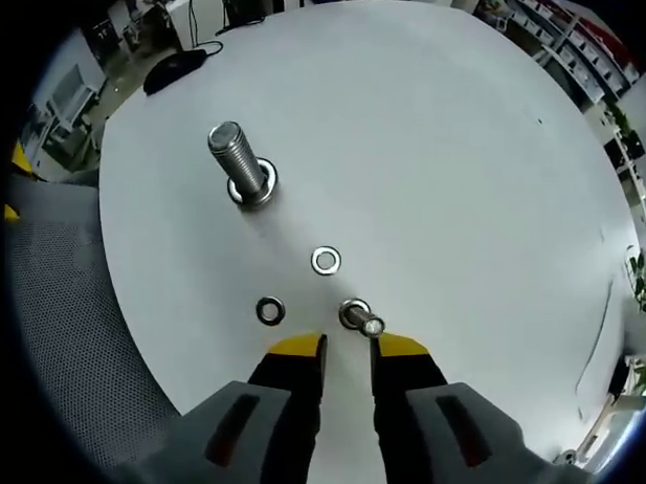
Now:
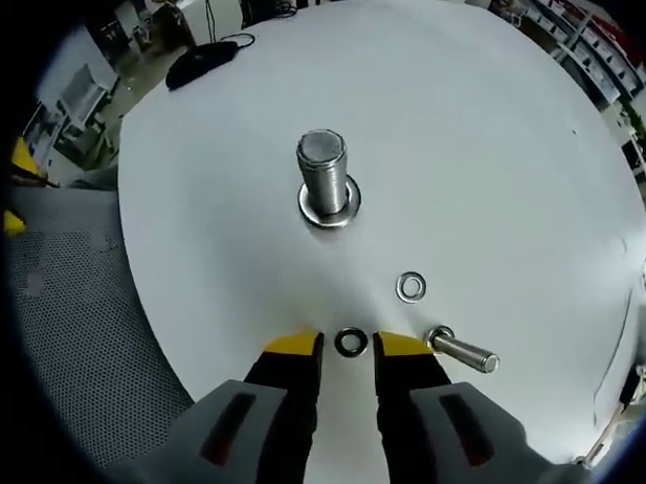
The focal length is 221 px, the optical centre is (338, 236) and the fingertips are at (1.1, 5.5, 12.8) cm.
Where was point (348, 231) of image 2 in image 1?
[270, 209]
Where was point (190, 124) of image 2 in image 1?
[161, 125]
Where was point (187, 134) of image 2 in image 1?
[159, 134]
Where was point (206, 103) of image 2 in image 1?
[177, 106]
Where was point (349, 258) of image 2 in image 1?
[270, 233]
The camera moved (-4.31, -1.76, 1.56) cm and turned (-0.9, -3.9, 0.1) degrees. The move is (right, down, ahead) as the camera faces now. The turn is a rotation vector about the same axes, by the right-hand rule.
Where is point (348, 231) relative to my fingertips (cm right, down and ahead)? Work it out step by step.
Same point in image 1: (270, 209)
Lens distortion: small
Corrected for the turn = (270, 209) rotated by (0.9, 3.9, -0.1) degrees = (286, 206)
Parallax in x = 286 − 348 = -62 px
Pixels from centre = 286 − 338 = -52 px
Depth = (focal length × move right − pixels from centre × move ahead) / parallax = (221 × (-4.31) − (-52) × 1.56) / (-62) = (-952.51 − (-81.12)) / (-62) = -871.39 / (-62) = 14.1 cm
Right of the camera = (x − centre x) × depth / focal length = (348 − 338) × 14.1 / 221 = 0.6 cm
Down from the camera = (y − centre y) × depth / focal length = (231 − 236) × 14.1 / 221 = -0.3 cm
From the fingertips = (right, down, depth) − fingertips = (0.6, -0.3, 14.1) − (1.1, 5.5, 12.8) = (-0.5, -5.8, 1.3) cm
Between the fingers? no
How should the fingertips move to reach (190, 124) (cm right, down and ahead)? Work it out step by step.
Same point in image 1: (161, 125)
Lens distortion: too large to triangulate
Depth ≈ 16.8 cm
Right of the camera ≈ -15.4 cm
Down from the camera ≈ -11.7 cm
From the fingertips = (right, down, depth) − fingertips = (-15.4, -11.7, 16.8) − (1.1, 5.5, 12.8) = (-16.5, -17.2, 4.0) cm
Between the fingers? no
